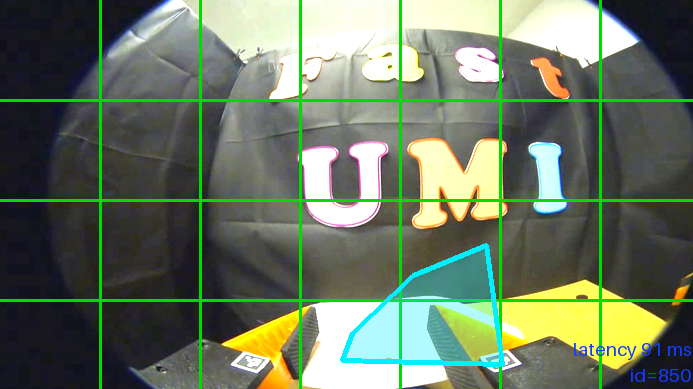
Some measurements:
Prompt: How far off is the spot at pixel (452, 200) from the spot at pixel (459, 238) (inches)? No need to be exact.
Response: 5 inches.

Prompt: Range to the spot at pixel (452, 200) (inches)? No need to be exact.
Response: 24 inches.

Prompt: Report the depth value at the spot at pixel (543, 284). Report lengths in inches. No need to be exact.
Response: 20 inches.

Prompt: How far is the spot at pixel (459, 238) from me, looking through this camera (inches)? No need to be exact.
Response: 24 inches.

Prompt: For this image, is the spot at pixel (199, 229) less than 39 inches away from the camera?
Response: Yes.

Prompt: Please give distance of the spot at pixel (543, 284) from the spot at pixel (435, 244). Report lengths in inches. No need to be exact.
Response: 20 inches.

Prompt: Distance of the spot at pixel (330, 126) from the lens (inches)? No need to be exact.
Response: 28 inches.

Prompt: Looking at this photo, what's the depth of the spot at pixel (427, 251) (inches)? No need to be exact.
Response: 25 inches.

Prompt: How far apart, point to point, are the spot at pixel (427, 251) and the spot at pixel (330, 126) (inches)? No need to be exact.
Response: 22 inches.

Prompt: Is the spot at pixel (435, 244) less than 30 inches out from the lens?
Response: Yes.

